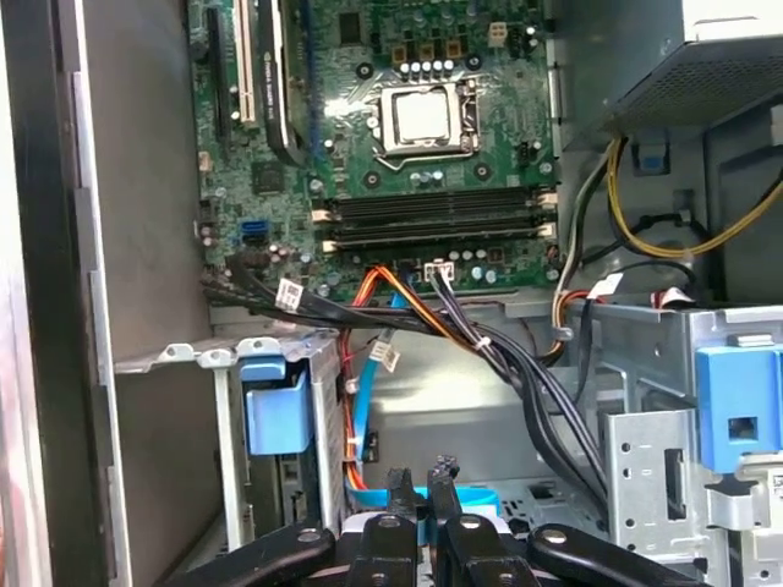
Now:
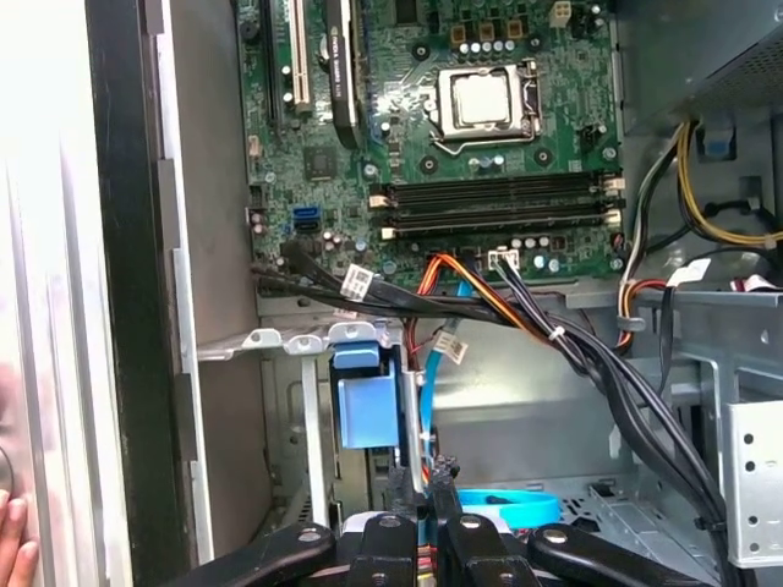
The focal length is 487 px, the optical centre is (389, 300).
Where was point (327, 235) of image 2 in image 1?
[273, 248]
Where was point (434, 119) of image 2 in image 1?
[377, 135]
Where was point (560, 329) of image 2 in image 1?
[486, 339]
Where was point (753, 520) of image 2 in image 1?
[630, 522]
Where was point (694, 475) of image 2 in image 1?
[597, 480]
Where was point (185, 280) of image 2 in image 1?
[101, 299]
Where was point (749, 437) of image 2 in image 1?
[626, 445]
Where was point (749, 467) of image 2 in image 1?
[626, 473]
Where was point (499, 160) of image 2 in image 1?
[439, 175]
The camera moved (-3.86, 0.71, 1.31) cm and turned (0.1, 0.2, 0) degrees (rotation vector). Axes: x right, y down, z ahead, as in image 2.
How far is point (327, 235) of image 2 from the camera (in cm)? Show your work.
Same point in image 1: (273, 248)
Lens distortion: small
With the camera's turn undone = (273, 248) rotated by (-0.1, -0.2, 0) degrees = (271, 249)
Parallax in x = 271 - 327 = -56 px
Pixels from centre = 271 - 389 = -118 px
Depth = (focal length * move right - pixels from centre * move ahead) / parallax = (487 * (-3.86) - (-118) * 1.31) / (-56) = (-1879.82 - (-154.58)) / (-56) = -1725.24 / (-56) = 30.8 cm
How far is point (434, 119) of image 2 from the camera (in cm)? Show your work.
Same point in image 1: (377, 135)
Lens distortion: small
With the camera's turn undone = (377, 135) rotated by (-0.1, -0.2, 0) degrees = (375, 136)
Parallax in x = 375 - 434 = -59 px
Pixels from centre = 375 - 389 = -14 px
Depth = (focal length * move right - pixels from centre * move ahead) / parallax = (487 * (-3.86) - (-14) * 1.31) / (-59) = (-1879.82 - (-18.34)) / (-59) = -1861.48 / (-59) = 31.6 cm
